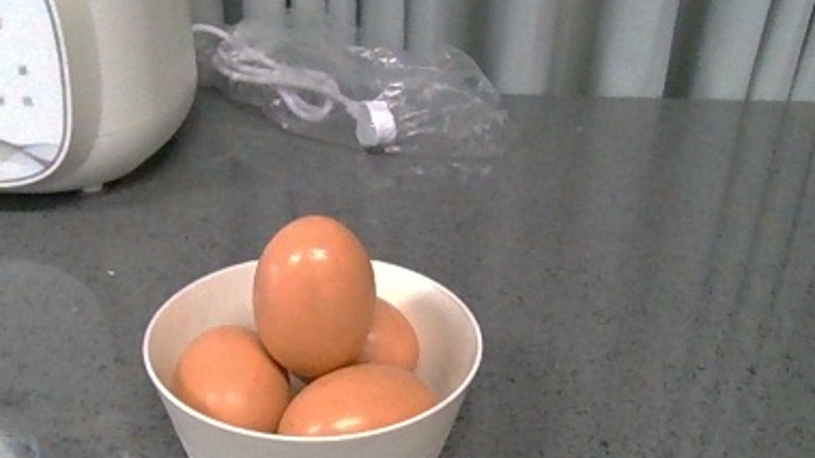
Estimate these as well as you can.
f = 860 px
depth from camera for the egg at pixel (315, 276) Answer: 28.3 centimetres.
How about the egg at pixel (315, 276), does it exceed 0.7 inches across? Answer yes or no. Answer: Yes.
